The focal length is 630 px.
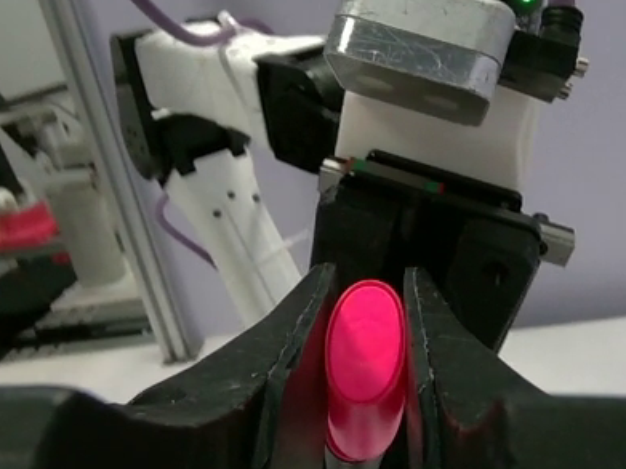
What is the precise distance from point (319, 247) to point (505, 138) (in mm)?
62

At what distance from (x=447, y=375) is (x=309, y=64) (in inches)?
9.33

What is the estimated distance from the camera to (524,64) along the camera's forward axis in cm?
15.4

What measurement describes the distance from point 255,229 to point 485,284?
35.9 cm

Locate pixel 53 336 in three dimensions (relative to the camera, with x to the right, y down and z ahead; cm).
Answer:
(-39.5, 15.6, 102.7)

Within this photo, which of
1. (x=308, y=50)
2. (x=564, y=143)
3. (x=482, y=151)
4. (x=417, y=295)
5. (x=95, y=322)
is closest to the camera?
(x=417, y=295)

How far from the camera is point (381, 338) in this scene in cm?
12.1

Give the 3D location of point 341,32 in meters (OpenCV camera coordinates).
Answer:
(0.007, -0.047, 0.145)

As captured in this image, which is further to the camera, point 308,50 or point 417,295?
point 308,50

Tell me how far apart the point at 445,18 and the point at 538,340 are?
0.643 metres

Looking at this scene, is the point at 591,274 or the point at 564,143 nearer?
the point at 564,143

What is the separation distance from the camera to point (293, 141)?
31.1 centimetres

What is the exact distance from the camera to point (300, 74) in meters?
0.293

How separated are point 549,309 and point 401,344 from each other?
28.79 inches

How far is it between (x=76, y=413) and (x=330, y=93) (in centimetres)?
26.1

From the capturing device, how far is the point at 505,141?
169 millimetres

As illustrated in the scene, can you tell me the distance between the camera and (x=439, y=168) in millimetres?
178

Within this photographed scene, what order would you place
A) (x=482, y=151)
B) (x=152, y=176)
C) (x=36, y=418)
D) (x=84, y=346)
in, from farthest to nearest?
(x=84, y=346)
(x=152, y=176)
(x=482, y=151)
(x=36, y=418)

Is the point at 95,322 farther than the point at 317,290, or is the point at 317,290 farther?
the point at 95,322

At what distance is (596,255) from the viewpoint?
0.749m

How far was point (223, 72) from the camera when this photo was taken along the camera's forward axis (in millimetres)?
376

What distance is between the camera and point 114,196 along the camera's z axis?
810 mm

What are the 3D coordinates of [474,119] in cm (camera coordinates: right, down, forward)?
(4.2, -3.0, 15.9)
